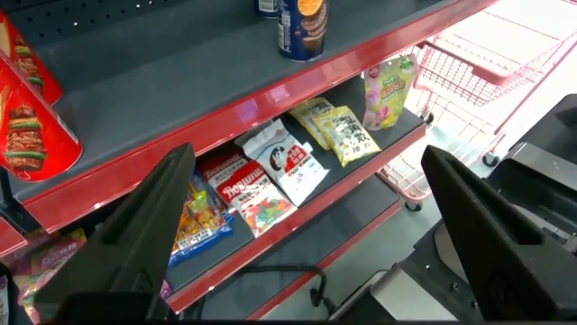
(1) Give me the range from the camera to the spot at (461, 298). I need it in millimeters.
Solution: The spot at (461, 298) sits about 334mm away.
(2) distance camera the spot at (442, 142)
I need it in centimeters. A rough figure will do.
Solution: I'd say 145cm.
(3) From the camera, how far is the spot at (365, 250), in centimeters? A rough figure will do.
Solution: I'd estimate 117cm.
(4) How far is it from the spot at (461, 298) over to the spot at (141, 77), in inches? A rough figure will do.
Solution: ~19in
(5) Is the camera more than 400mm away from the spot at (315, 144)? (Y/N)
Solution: Y
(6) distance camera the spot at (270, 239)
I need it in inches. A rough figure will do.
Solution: Maybe 28in.
